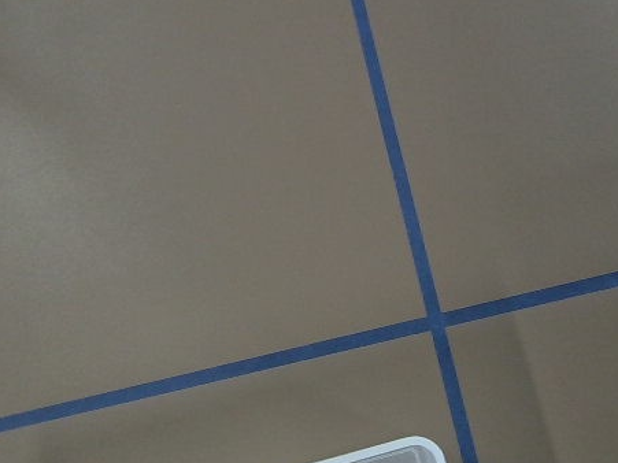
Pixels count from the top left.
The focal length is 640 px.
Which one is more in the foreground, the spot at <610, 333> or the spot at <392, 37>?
The spot at <610, 333>.

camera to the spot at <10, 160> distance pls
Roughly 507 mm.

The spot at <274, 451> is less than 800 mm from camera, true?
Yes.

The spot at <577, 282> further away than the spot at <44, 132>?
No.

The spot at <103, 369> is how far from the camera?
Roughly 457 mm.

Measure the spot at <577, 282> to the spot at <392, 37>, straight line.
Roughly 222 mm.

